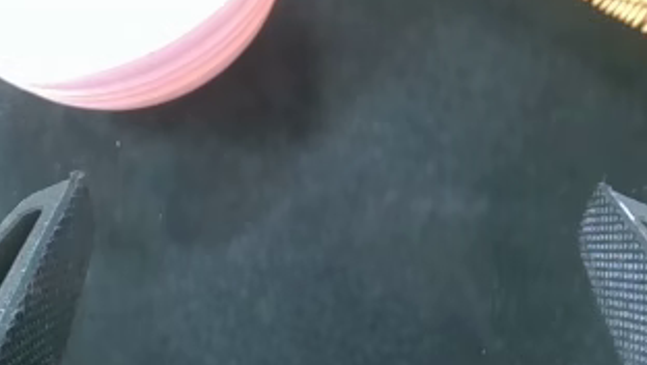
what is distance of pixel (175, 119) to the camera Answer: 11.6 inches
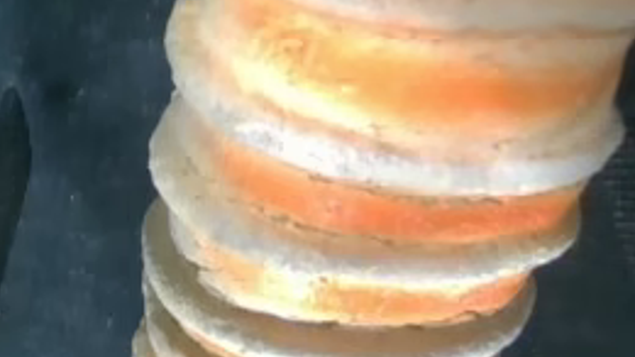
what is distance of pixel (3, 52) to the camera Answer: 4.9 inches
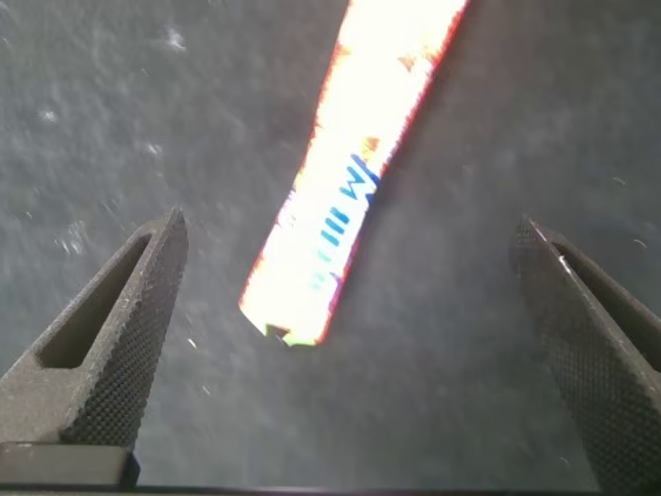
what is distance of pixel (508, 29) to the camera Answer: 5.6 inches
